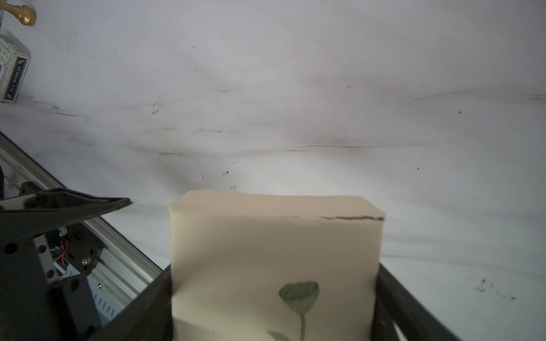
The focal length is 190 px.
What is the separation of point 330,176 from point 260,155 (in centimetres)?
9.4

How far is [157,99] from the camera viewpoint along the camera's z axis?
0.284 metres

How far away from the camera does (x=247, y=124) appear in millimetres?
258

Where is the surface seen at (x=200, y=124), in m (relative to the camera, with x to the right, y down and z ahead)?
(-0.095, -0.051, 0.273)

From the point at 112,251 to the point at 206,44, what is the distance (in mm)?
353

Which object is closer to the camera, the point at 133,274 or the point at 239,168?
the point at 239,168

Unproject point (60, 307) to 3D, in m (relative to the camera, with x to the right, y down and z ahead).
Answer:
(-0.159, 0.104, 0.147)

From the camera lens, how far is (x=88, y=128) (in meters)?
0.317

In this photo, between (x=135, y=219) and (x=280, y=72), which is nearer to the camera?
(x=280, y=72)

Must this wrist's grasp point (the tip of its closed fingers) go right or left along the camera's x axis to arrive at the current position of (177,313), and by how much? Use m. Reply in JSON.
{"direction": "left", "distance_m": 0.036}

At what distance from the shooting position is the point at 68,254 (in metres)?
0.337

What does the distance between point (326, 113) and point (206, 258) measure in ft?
0.686

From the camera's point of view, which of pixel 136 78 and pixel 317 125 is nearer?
pixel 317 125

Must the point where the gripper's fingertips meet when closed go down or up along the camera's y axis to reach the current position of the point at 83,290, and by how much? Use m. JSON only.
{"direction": "down", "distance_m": 0.050}

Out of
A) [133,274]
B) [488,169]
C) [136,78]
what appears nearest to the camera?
[488,169]

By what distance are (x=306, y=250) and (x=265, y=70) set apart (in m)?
0.225

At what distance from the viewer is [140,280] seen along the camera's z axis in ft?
1.059

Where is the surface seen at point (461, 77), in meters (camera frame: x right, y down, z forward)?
(0.209, -0.086, 0.203)

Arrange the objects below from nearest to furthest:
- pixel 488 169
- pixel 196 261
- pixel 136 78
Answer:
pixel 196 261 → pixel 488 169 → pixel 136 78

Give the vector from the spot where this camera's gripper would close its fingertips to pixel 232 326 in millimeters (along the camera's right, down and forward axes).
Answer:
(-15, 12, -16)

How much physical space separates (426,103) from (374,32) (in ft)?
0.313

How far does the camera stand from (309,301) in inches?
2.99

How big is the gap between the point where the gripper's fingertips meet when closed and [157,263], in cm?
30.0

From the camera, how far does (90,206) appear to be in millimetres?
144

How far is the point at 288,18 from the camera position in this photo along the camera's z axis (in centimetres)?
23.6

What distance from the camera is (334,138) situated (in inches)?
9.27

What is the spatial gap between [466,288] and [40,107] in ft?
2.232
